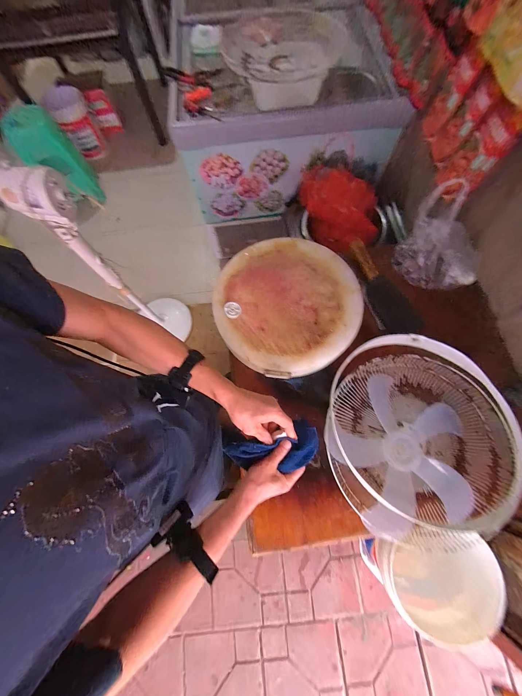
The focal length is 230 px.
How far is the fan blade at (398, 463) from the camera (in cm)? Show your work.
Opposite edges: (389, 376), (389, 540)
Physical size ≈ 42.3 cm
Size in the image = 540 - 376 = 164 px
Depth = focal length * physical size / size in the image = 230 * 42.3 / 164 = 59.3 cm
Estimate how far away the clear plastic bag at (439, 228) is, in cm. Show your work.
Opposite edges: (448, 180), (448, 289)
Physical size ≈ 30.7 cm
Size in the image = 289 - 180 = 109 px
Depth = focal length * physical size / size in the image = 230 * 30.7 / 109 = 64.8 cm
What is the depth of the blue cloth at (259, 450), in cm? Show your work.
Opposite edges: (223, 452), (318, 439)
Physical size ≈ 18.8 cm
Size in the image = sqrt((318 - 223)^2 + (452 - 439)^2) = 96 px
Depth = focal length * physical size / size in the image = 230 * 18.8 / 96 = 45.0 cm
